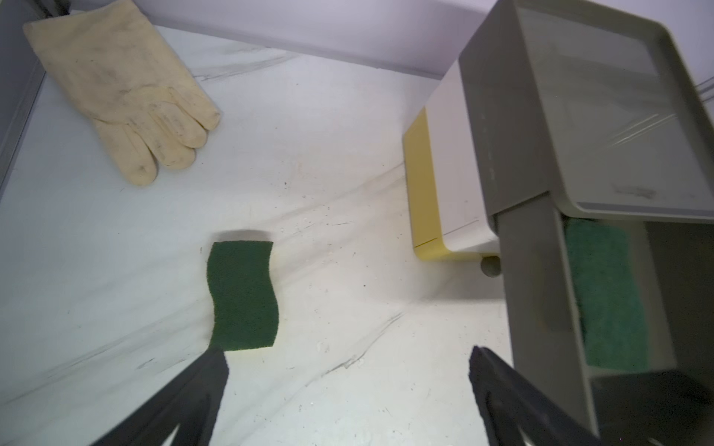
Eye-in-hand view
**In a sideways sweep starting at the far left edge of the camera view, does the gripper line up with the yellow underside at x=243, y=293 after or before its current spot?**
before

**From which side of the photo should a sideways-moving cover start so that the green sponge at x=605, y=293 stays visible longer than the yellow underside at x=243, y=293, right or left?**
left

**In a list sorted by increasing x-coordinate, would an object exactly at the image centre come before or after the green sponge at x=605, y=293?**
before

